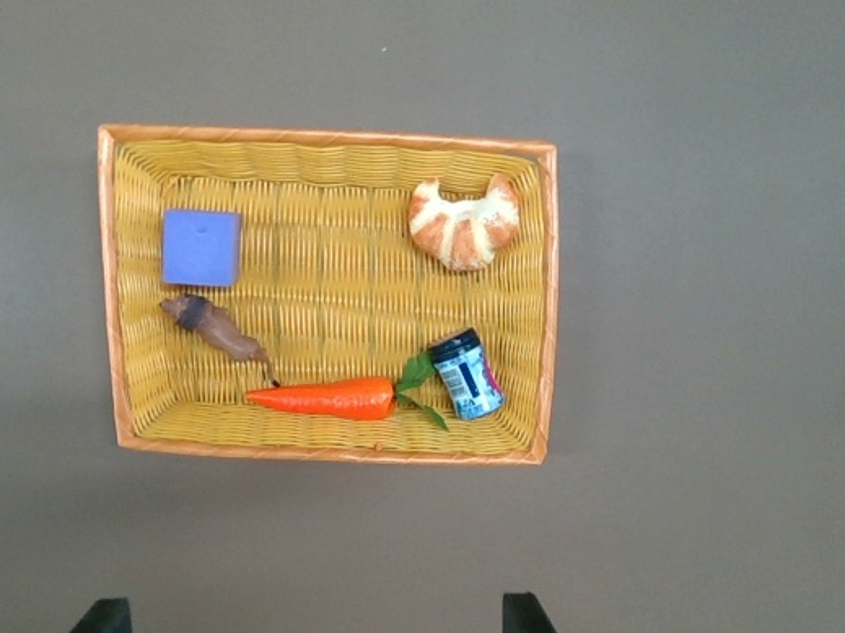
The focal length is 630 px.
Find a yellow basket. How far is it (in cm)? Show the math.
Position in the image: (334, 292)
Endpoints: (105, 288), (556, 303)
Size in pixels = √((556 - 105)² + (303 - 288)²) = 451 px
Real size ≈ 39.8 cm
Distance = focal length · real size / size in pixels = 630 · 39.8 / 451 = 55.6 cm
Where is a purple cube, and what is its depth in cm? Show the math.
Position in the image: (201, 241)
Endpoints: (163, 246), (237, 249)
Size in pixels = √((237 - 163)² + (249 - 246)²) = 74 px
Real size ≈ 6.4 cm
Distance = focal length · real size / size in pixels = 630 · 6.4 / 74 = 54.5 cm
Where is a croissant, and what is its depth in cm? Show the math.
Position in the image: (461, 233)
Endpoints: (411, 228), (518, 219)
Size in pixels = √((518 - 411)² + (228 - 219)²) = 107 px
Real size ≈ 9.5 cm
Distance = focal length · real size / size in pixels = 630 · 9.5 / 107 = 55.9 cm
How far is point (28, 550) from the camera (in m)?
0.649
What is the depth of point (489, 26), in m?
0.585
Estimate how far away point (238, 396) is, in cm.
62.5
